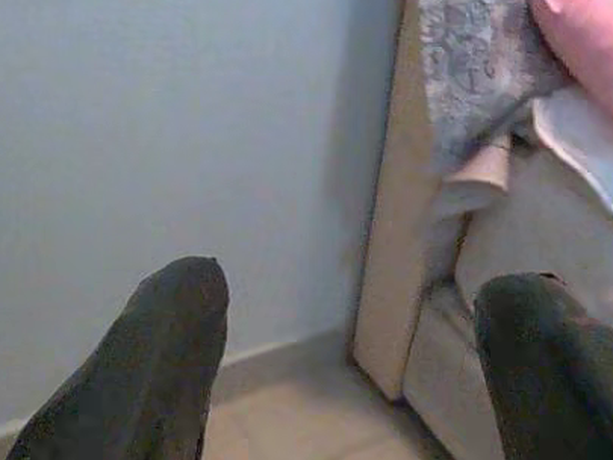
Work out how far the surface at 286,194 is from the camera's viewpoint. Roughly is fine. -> I'd estimate 86 centimeters.
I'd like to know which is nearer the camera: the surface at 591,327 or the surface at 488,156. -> It's the surface at 591,327.
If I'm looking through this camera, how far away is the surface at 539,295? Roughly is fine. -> Estimated at 9 centimeters.
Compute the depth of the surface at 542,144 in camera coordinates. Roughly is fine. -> 71 centimeters.
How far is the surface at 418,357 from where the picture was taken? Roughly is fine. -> It's roughly 96 centimeters from the lens.
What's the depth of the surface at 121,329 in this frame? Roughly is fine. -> It's roughly 8 centimeters from the lens.
